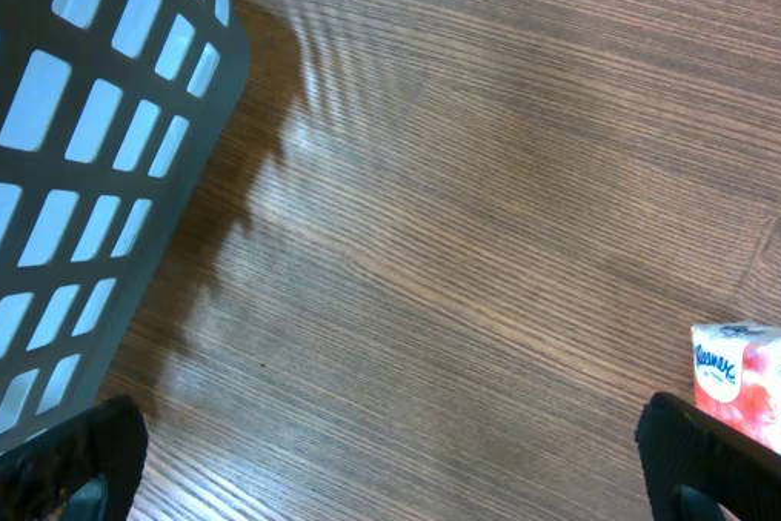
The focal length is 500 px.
L/R offset to the small red-and-pink packet located at (774, 374) from the tips? Use inches. -> right by 4.9 inches
Determine if the end effector, advanced 4 inches along its pointing direction, would still be short of the small red-and-pink packet located at (774, 374). (yes/no) -> no
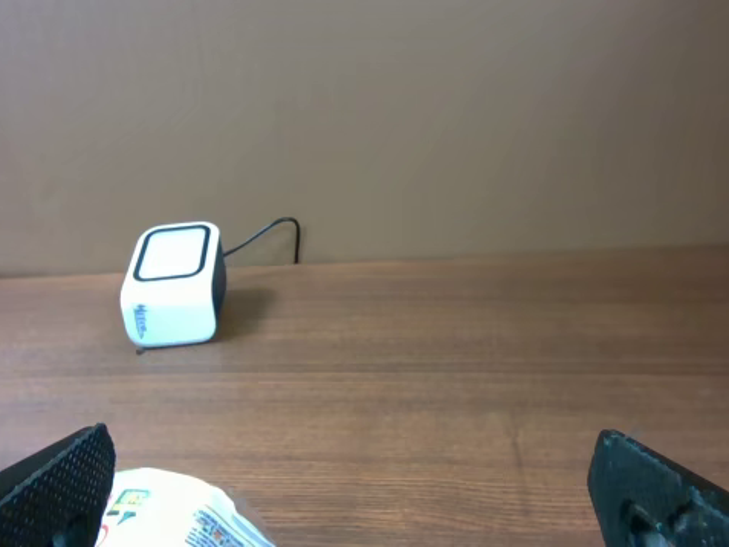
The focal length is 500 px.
L/R offset to the white barcode scanner located at (174, 286) from the tips? Use inches. -> left by 6.7 inches
Determine if the end effector, advanced 6.1 inches along its pointing direction, would still be short of the white barcode scanner located at (174, 286). (yes/no) -> yes
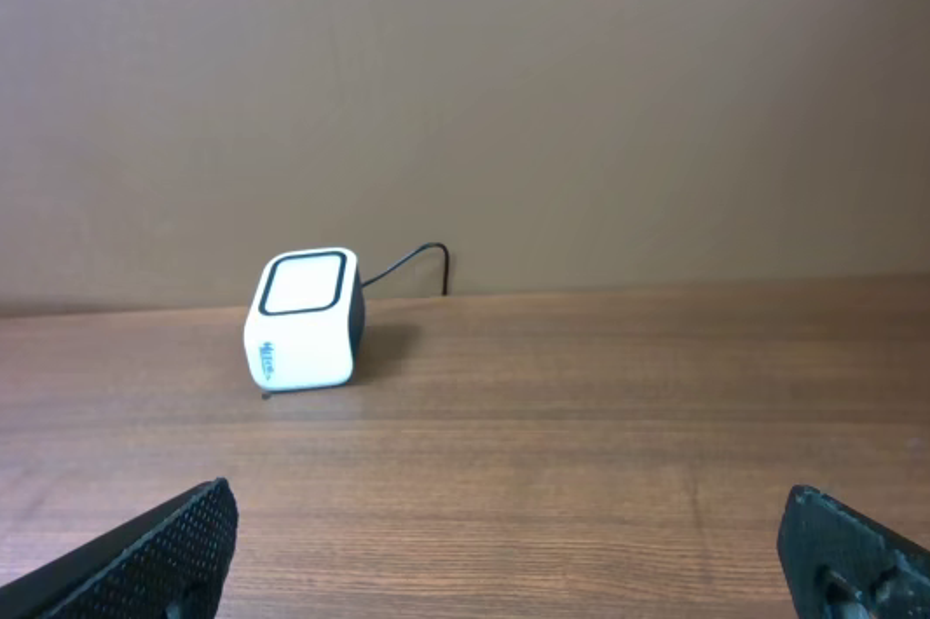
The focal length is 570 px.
L/R offset to the white barcode scanner located at (306, 323) from the tips? Use inches. -> left by 6.7 inches
Determine if the end effector, advanced 10 inches along its pointing direction, would still be short of the white barcode scanner located at (306, 323). (yes/no) -> yes
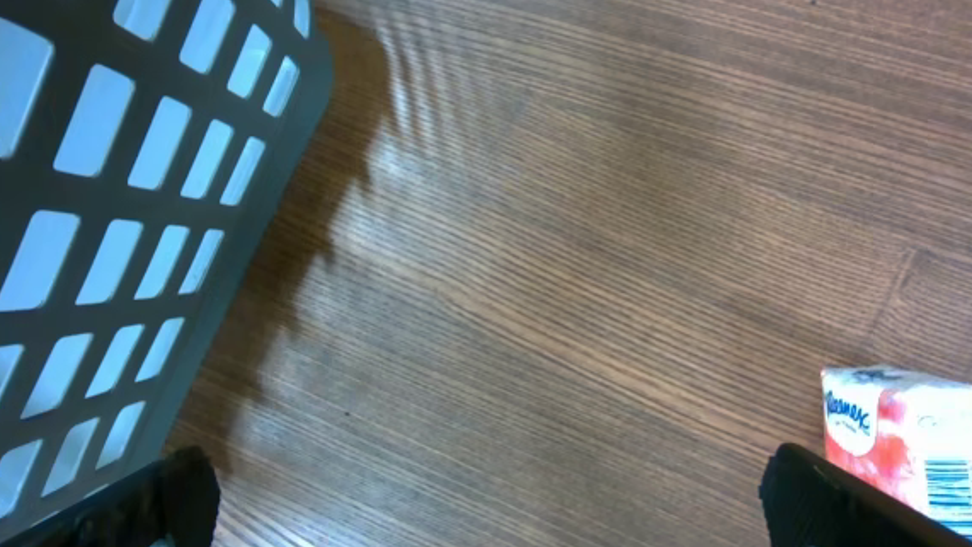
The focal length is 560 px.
L/R offset to the barcode located at (955, 508) from the tips? Use inches. -> right by 5.3 inches
Determine if the end effector, advanced 3 inches along its pointing direction, would still be short of the crinkled red snack packet located at (913, 423). (yes/no) -> no
